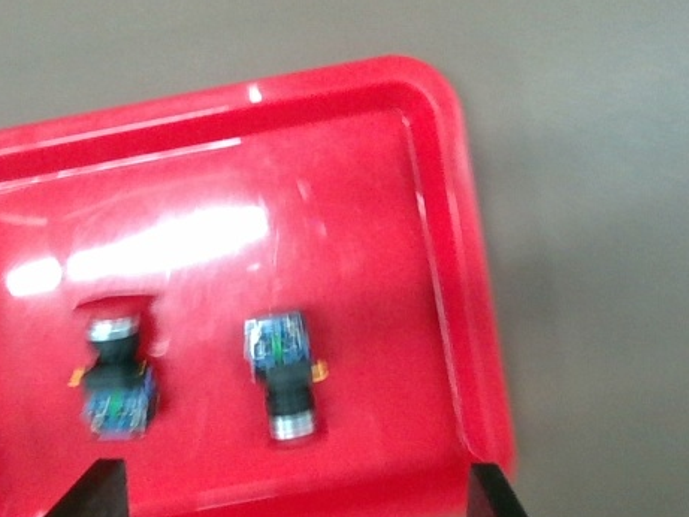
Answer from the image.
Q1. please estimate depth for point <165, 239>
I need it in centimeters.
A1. roughly 34.7cm

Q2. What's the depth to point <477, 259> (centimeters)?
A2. roughly 32.7cm

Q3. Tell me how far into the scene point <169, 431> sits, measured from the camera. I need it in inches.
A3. roughly 14.0in

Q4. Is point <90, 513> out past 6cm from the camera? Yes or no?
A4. yes

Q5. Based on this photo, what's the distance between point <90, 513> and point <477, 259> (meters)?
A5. roughly 0.247m

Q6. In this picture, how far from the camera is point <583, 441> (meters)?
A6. roughly 0.366m

